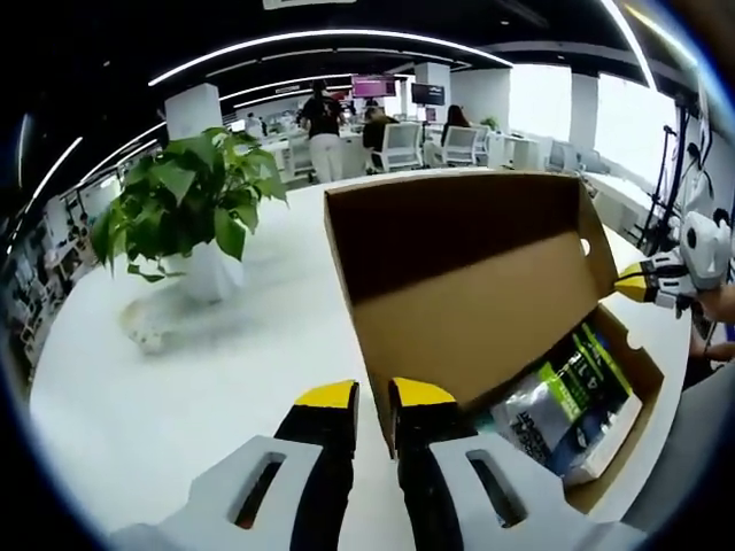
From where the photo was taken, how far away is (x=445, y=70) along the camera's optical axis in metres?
4.611

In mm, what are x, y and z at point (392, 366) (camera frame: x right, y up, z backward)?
(11, -62, -151)

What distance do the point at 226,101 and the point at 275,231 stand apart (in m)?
6.465

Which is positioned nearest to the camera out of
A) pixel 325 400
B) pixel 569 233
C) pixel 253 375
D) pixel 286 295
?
pixel 325 400

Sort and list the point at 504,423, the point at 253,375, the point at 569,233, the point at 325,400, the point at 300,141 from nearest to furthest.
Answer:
1. the point at 325,400
2. the point at 504,423
3. the point at 569,233
4. the point at 253,375
5. the point at 300,141

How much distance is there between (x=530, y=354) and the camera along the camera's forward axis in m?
0.169

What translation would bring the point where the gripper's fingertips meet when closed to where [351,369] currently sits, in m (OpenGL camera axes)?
(-0.026, -0.066, -0.155)

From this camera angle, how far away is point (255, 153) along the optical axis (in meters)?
0.367

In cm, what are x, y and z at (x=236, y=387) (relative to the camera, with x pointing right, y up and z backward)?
(-18.1, -14.8, -25.2)

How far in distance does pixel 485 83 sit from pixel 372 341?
6854mm

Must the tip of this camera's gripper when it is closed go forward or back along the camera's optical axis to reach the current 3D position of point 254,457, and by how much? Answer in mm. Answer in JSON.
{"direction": "back", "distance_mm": 78}

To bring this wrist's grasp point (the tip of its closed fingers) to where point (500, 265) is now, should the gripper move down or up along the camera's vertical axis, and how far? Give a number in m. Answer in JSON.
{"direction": "up", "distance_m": 0.057}

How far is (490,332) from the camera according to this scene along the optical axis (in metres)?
0.171

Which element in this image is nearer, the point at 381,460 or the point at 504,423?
the point at 504,423

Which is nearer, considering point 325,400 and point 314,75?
point 325,400

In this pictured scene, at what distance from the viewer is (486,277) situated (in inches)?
7.30

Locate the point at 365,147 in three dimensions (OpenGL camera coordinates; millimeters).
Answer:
(-111, 1417, -2493)

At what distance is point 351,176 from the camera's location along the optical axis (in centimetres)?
286.1

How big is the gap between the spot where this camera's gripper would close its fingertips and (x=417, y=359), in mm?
45

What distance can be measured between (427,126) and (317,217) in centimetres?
361.2

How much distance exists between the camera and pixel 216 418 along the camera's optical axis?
0.698ft

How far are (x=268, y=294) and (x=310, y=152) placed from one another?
2586mm

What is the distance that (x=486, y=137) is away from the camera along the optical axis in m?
3.274

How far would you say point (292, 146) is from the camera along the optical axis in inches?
99.14

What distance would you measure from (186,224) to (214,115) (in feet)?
18.340

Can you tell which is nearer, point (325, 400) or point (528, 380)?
point (325, 400)

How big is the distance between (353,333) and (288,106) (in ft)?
21.820
